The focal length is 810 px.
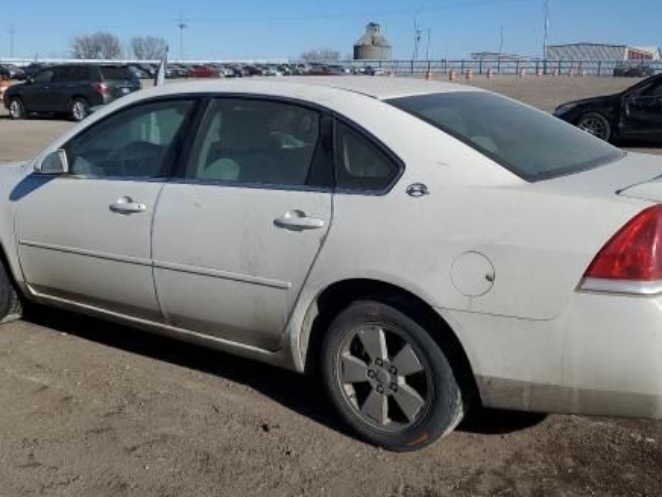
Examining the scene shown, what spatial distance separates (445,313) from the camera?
3.11m

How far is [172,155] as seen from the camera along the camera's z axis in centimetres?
407

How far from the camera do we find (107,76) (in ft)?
73.7

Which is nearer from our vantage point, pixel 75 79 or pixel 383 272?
pixel 383 272

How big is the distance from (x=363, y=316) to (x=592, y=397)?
3.12 feet

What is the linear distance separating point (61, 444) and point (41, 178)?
67.3 inches

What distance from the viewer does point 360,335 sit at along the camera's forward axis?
11.1 feet

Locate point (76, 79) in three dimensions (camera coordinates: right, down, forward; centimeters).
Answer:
(-708, -470, 2283)

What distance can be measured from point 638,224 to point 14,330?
150 inches

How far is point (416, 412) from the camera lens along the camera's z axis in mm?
3325

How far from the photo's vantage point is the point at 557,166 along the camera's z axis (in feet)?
11.3

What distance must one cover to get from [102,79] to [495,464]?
2091 cm

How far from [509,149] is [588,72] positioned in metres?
61.2

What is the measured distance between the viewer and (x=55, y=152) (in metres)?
4.58

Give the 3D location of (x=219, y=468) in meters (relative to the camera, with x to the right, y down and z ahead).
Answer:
(-0.46, 0.91, 3.37)

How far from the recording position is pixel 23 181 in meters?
4.76

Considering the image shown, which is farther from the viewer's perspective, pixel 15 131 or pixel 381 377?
pixel 15 131

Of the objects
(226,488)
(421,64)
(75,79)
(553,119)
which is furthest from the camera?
(421,64)

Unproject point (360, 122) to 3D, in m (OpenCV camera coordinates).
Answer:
(0.13, -0.54, 3.50)

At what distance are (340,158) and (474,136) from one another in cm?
59

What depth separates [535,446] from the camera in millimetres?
3494

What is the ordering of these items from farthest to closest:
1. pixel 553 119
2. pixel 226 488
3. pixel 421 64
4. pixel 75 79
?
1. pixel 421 64
2. pixel 75 79
3. pixel 553 119
4. pixel 226 488

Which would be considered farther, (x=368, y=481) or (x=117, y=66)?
(x=117, y=66)
